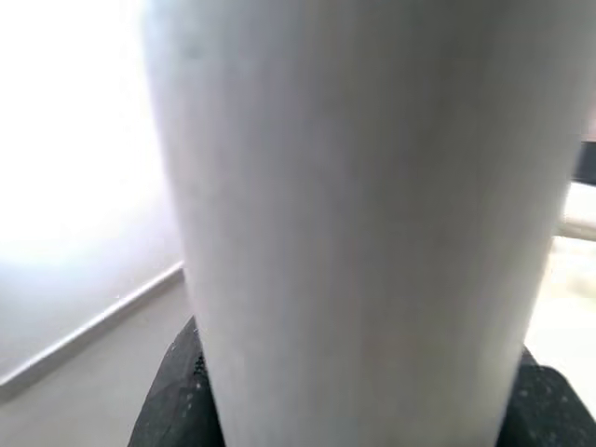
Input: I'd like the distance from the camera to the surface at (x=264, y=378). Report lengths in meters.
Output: 0.061 m
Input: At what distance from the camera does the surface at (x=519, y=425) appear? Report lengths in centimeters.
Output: 6.1 cm
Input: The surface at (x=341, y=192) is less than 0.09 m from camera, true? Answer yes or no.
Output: yes
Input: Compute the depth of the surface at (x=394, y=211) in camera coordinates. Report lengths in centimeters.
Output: 4.6 cm
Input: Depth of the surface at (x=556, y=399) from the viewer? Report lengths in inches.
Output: 2.5 in
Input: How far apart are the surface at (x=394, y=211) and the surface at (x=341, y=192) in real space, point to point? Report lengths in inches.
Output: 0.3 in
